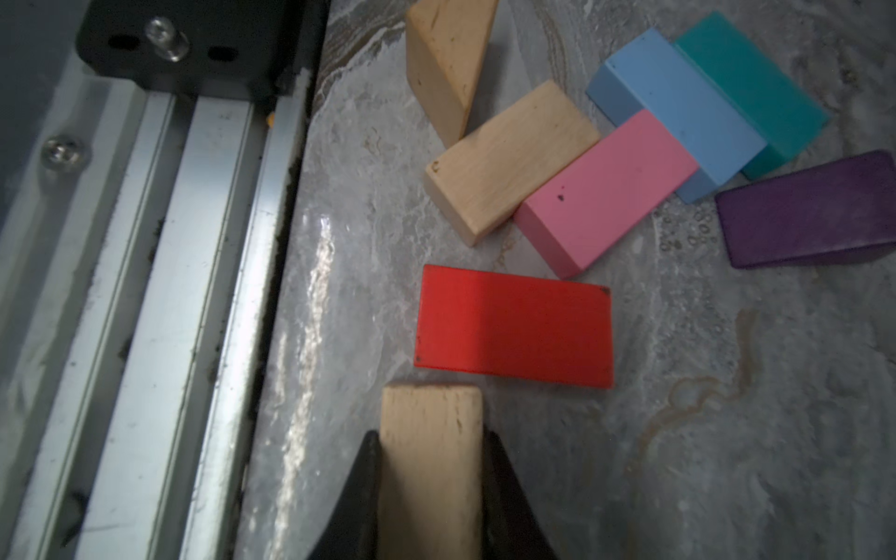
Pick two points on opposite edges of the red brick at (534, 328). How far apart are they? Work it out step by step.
Physical size ≈ 6.0 cm
Edge pixels: (418, 315), (612, 338)
Size in the image = √((612 - 418)² + (338 - 315)²) = 195 px
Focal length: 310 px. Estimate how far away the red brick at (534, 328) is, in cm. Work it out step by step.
Distance from the camera = focal length × physical size / size in the image = 310 × 6.0 / 195 = 9.5 cm
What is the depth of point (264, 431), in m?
0.097
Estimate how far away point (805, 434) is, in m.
0.108
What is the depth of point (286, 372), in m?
0.101
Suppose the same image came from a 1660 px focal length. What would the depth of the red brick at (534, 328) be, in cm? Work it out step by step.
Distance from the camera = focal length × physical size / size in the image = 1660 × 6.0 / 195 = 51.1 cm
